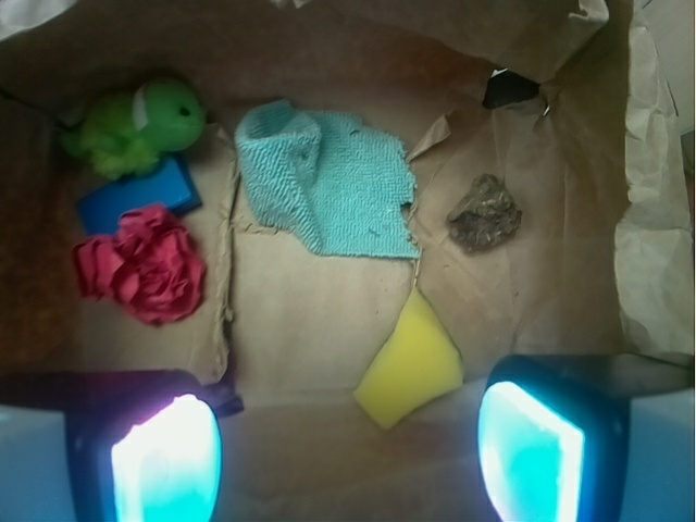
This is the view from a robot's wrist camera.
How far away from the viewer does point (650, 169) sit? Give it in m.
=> roughly 0.089 m
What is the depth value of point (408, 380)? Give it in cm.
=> roughly 16.9 cm
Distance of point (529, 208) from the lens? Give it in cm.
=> roughly 19.0 cm
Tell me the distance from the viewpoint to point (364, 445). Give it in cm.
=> roughly 17.1 cm
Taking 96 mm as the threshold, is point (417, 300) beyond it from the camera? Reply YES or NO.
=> YES
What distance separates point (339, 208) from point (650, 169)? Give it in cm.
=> roughly 14.1 cm
